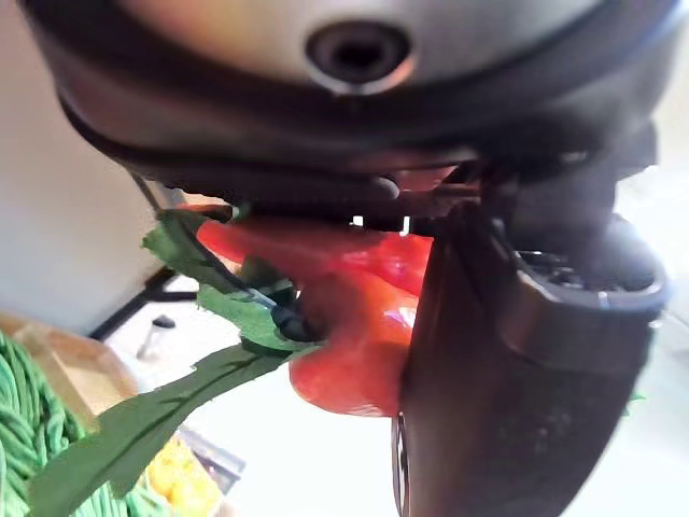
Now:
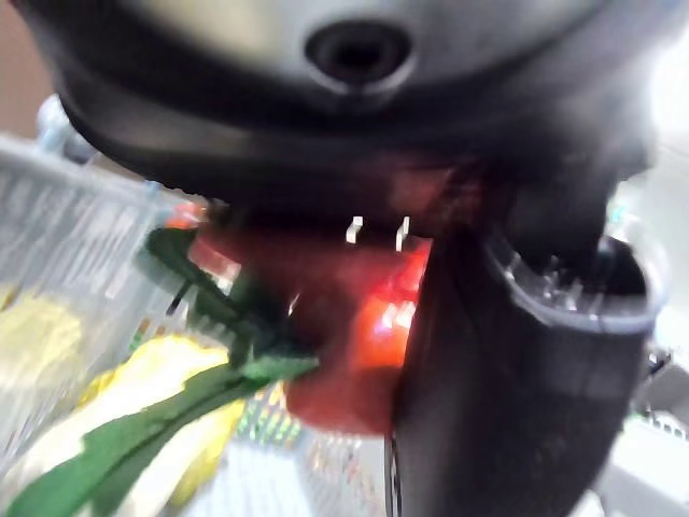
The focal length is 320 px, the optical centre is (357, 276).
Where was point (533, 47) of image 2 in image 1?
on the gripper
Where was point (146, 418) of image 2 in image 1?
moved
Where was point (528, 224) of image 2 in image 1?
moved
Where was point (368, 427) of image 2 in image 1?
moved
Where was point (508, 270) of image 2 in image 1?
moved
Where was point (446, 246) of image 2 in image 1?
on the gripper
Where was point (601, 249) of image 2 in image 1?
moved
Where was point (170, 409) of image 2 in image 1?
moved
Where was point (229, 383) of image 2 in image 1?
on the gripper
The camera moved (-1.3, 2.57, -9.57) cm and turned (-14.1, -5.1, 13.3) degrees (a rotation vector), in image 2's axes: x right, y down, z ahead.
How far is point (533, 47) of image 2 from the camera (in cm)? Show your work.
In image 1: it moves with the camera, so can't triangulate
Depth by eye ≈ 3.7 cm
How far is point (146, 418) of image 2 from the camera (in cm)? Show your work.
In image 1: it moved, so can't triangulate
Depth by eye ≈ 8.5 cm
